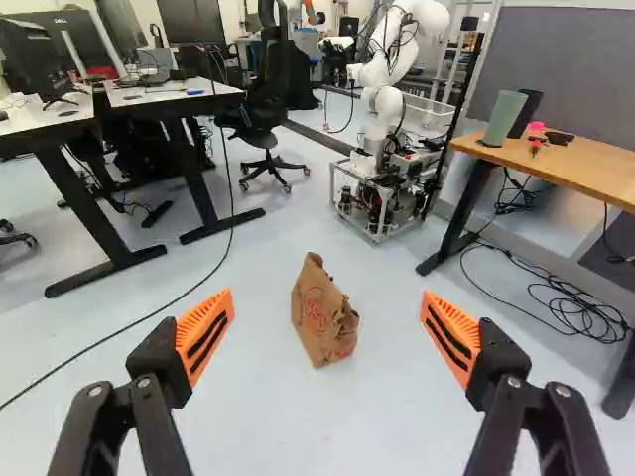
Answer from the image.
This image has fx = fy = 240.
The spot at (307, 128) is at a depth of 347.8 centimeters.
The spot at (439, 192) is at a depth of 158.5 centimeters.
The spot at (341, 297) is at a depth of 84.2 centimeters.
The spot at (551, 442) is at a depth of 9.7 centimeters.
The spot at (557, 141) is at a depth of 91.5 centimeters.
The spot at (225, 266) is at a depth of 138.3 centimeters.
